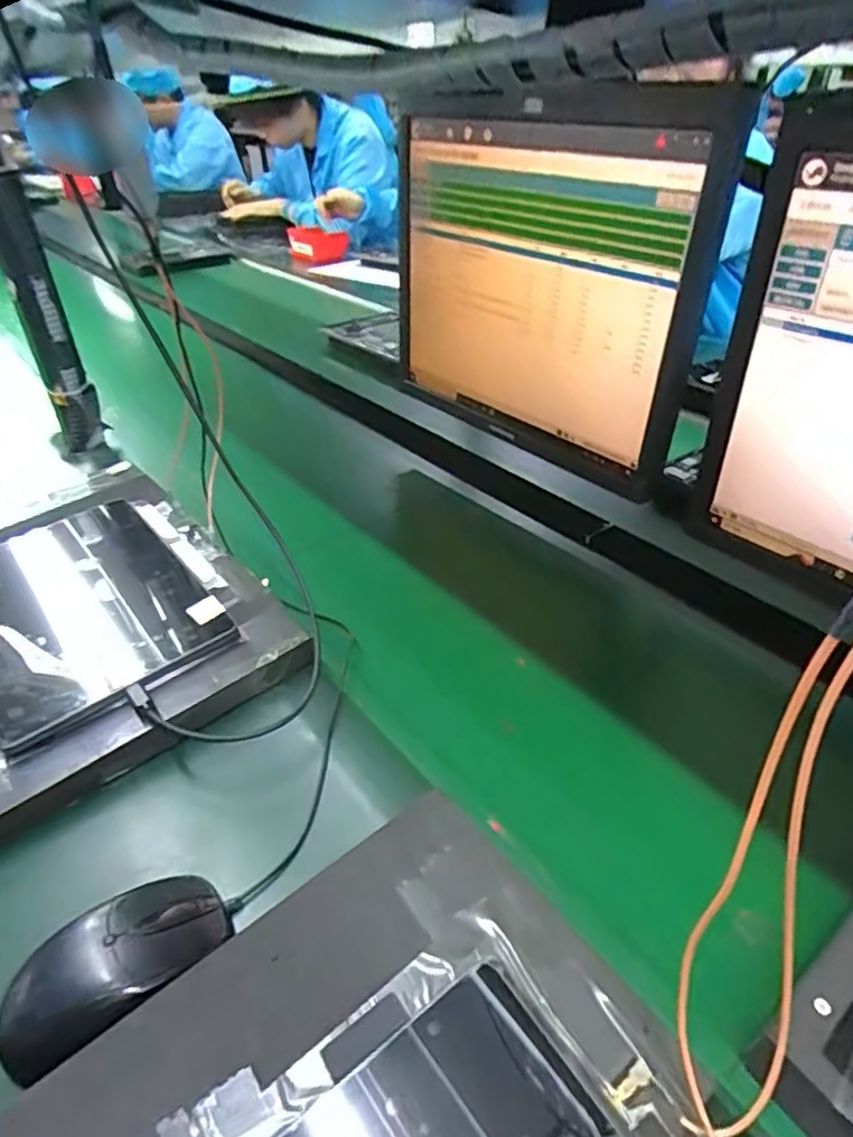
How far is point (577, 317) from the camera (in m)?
0.58
